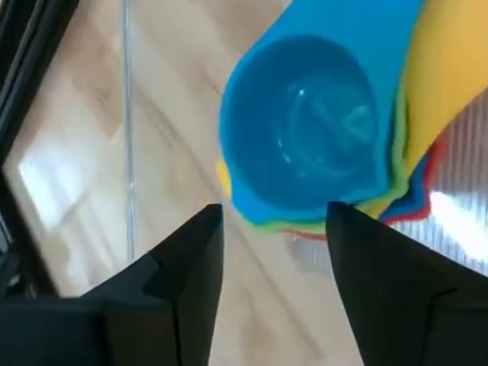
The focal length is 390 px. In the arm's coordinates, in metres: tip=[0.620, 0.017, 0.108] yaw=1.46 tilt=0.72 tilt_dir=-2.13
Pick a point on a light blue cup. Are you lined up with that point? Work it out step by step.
Light blue cup: at (312, 129)
Spot straight below the gripper: (392, 181)
Offset right in the picture ≈ -0.020 m
Offset up in the picture ≈ 0.026 m
Picture right, in the arm's axes = (cos(yaw), sin(yaw)) = (cos(1.46), sin(1.46)) = (0.111, 0.994)
Picture up, in the arm's axes = (-sin(yaw), cos(yaw)) = (-0.994, 0.111)
Move = offset right · picture right + offset up · picture up = -0.020 · (0.111, 0.994) + 0.026 · (-0.994, 0.111) = (-0.028, -0.017) m
Goal = tip + move = (0.620, 0.017) + (-0.028, -0.017) = (0.592, 0.000) m
Length of the move = √((-0.028)² + (-0.017)²) = 0.033 m
Lined up (within 0.02 m)? 0.033 ≥ 0.02, so no
